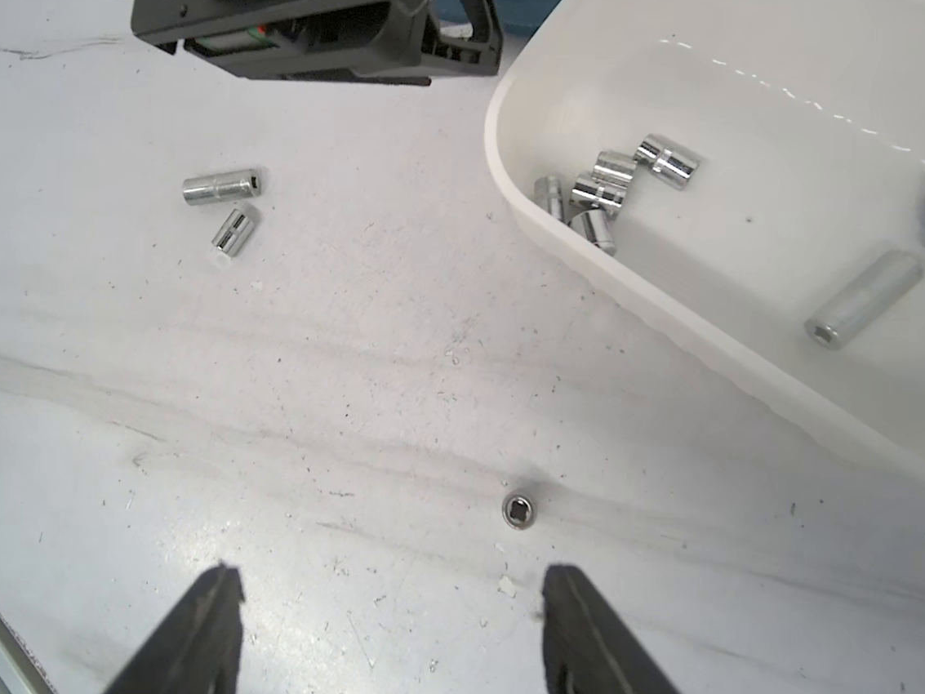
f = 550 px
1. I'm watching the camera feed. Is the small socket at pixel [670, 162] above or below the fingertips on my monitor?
Above.
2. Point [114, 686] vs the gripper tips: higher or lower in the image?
Lower.
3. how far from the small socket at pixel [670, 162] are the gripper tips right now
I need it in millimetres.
Roughly 268 mm.
